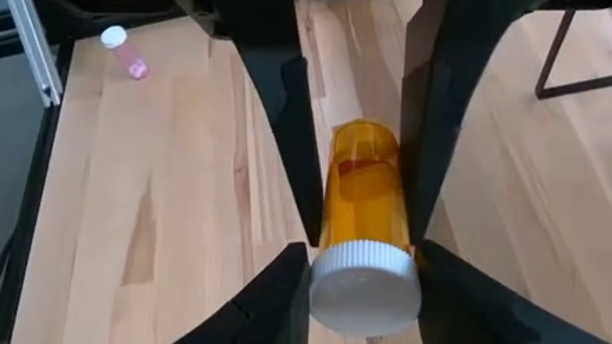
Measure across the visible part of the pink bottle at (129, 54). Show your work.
Physical size ≈ 6.3 cm
Edge pixels: (106, 29), (146, 73)
Size in the image = √((146 − 106)² + (73 − 29)²) = 59 px
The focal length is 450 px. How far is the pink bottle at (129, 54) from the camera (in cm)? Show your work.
Distance = focal length × physical size / size in the image = 450 × 6.3 / 59 = 48.1 cm
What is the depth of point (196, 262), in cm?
40.4
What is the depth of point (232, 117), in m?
0.48
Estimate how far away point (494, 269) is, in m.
0.36
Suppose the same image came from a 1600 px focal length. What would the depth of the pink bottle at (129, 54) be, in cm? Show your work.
Distance = focal length × physical size / size in the image = 1600 × 6.3 / 59 = 170.8 cm
